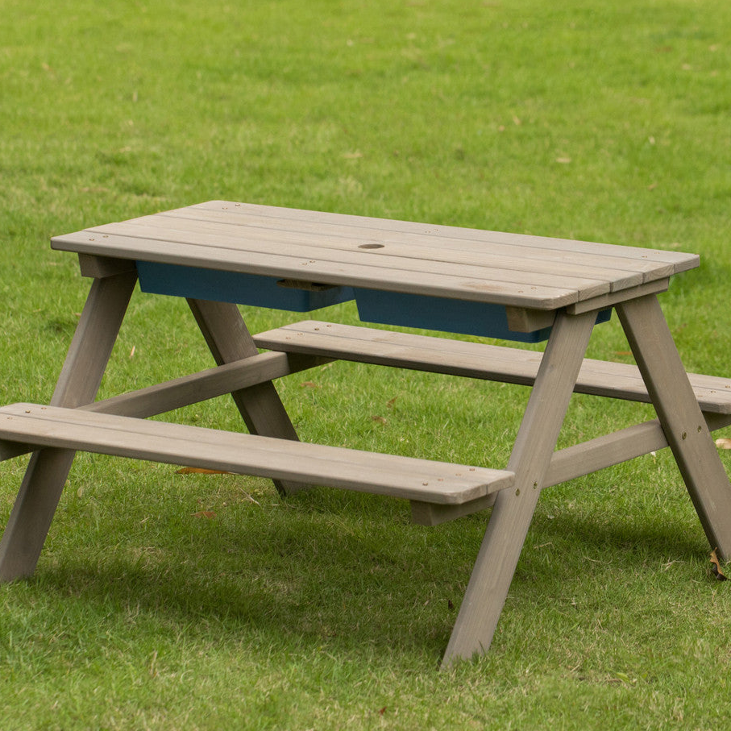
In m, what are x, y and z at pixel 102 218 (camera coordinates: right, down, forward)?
(-1.38, -0.77, 15.42)

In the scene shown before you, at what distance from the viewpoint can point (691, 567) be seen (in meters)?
8.66

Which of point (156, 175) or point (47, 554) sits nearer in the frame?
point (47, 554)

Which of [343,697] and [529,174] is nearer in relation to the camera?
[343,697]

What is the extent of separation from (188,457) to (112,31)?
50.8ft

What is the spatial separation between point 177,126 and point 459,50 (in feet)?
12.9

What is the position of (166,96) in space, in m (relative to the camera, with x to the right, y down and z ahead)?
(-1.31, -1.78, 19.44)

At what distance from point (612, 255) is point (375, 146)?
9850 millimetres

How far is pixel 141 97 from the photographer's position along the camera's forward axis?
63.7 ft

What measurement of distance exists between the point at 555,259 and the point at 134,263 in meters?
1.31

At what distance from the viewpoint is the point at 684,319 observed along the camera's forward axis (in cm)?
1342

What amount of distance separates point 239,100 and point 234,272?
11.3 m

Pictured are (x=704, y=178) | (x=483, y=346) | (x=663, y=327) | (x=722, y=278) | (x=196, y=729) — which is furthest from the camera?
(x=704, y=178)

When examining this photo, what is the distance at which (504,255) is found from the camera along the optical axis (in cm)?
817

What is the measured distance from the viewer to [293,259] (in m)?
7.78

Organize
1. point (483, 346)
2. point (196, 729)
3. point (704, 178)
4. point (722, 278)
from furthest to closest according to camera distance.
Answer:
point (704, 178) > point (722, 278) > point (483, 346) > point (196, 729)

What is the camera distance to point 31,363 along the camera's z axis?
1171 centimetres

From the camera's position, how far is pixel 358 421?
35.9ft

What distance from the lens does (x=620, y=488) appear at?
32.5ft

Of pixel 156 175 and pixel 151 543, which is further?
pixel 156 175

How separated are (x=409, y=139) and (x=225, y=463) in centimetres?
1123

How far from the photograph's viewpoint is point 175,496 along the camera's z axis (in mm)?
9657

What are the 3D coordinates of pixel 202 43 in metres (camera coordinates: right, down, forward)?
(-1.20, -2.38, 21.79)
